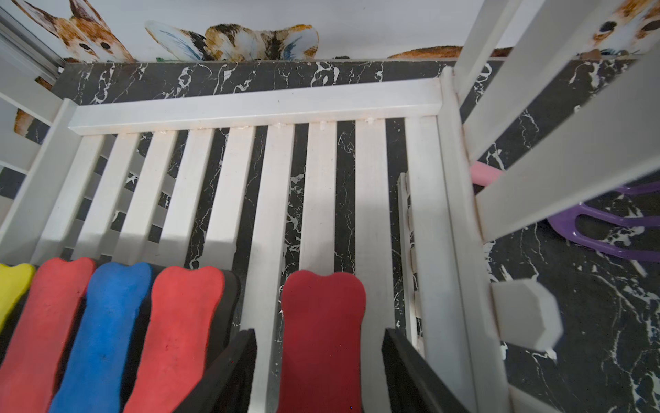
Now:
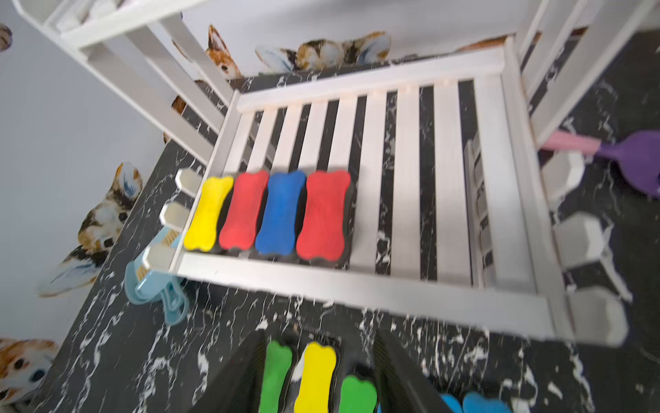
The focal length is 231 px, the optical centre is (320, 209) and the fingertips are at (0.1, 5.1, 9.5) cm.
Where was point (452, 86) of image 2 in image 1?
[378, 127]
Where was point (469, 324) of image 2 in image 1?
out of view
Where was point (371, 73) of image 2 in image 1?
[274, 95]
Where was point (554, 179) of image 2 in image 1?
[511, 307]
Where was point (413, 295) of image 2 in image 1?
out of view
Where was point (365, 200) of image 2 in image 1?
[255, 305]
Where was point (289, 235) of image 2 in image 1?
[111, 401]
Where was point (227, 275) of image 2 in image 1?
out of view
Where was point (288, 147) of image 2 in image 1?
[149, 197]
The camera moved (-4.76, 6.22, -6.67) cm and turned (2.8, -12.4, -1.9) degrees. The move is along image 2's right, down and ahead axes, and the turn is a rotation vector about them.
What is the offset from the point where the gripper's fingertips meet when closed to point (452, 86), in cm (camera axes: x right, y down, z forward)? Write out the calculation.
Match in image 1: (378, 127)
Lens distortion: small, but non-square pixels can throw off triangulation
Depth by eye ≈ 20.9 cm
Right of the camera ≈ 12.0 cm
Down from the camera ≈ -10.3 cm
From the fingertips = (right, down, depth) - fingertips = (12.0, -10.3, 20.9) - (0.1, 5.1, 9.5) = (11.9, -15.4, 11.4) cm
Would the fingertips close on that exact spot? no
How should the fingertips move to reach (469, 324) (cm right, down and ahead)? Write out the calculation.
Match in image 1: out of view, so can't triangulate
Depth by eye ≈ 13.3 cm
Right of the camera ≈ 8.6 cm
Down from the camera ≈ 6.2 cm
From the fingertips = (right, down, depth) - fingertips = (8.6, 6.2, 13.3) - (0.1, 5.1, 9.5) = (8.5, 1.1, 3.8) cm
Would the fingertips close on that exact spot? no
